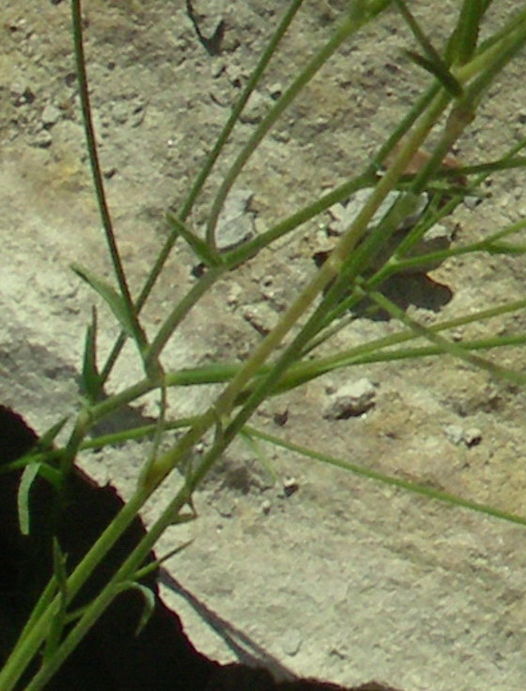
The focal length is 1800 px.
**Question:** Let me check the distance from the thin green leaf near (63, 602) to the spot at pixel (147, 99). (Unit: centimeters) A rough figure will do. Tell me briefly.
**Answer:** It comes to 13 cm.

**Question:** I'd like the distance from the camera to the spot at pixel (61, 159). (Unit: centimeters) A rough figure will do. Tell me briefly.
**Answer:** Depth: 32 cm.

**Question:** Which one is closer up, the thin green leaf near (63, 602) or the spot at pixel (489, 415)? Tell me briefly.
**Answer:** The thin green leaf near (63, 602) is closest.

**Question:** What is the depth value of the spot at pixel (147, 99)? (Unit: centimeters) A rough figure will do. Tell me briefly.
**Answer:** Depth: 33 cm.

